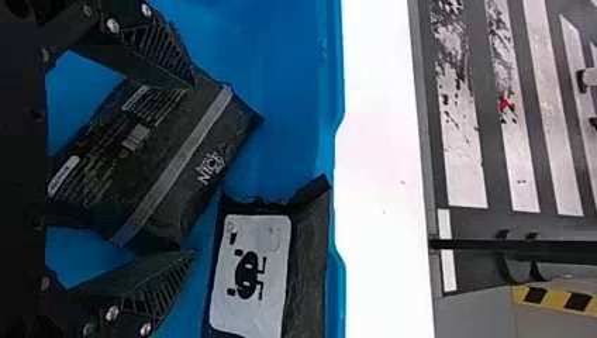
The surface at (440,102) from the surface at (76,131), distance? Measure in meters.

Roughly 1.911 meters in a straight line.

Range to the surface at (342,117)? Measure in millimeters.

About 197 millimeters from the camera.

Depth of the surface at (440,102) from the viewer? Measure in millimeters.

It's roughly 1792 millimeters from the lens.

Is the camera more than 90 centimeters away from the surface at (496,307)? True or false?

true

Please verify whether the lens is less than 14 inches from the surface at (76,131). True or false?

true

